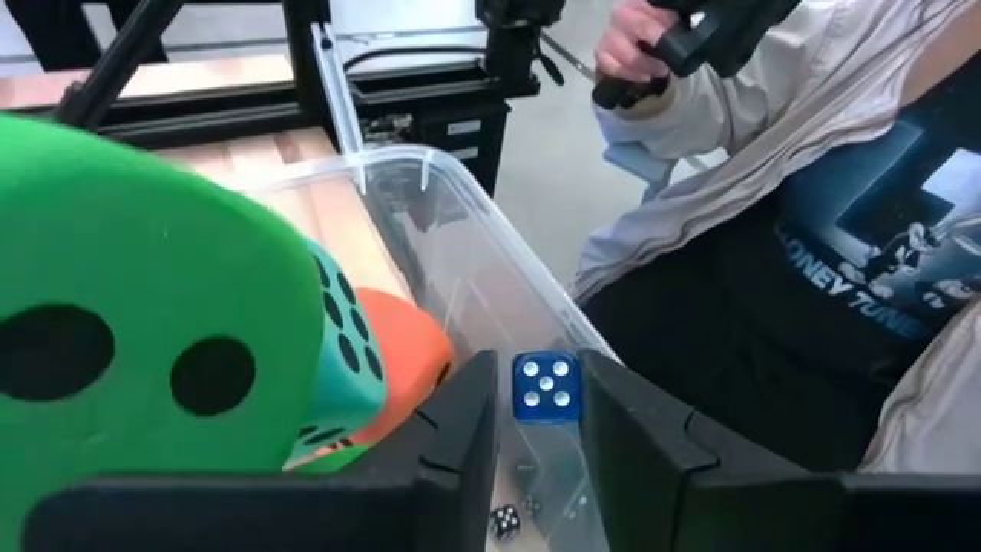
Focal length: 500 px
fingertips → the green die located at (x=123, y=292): 0.083 m
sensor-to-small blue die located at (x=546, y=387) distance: 0.105 m
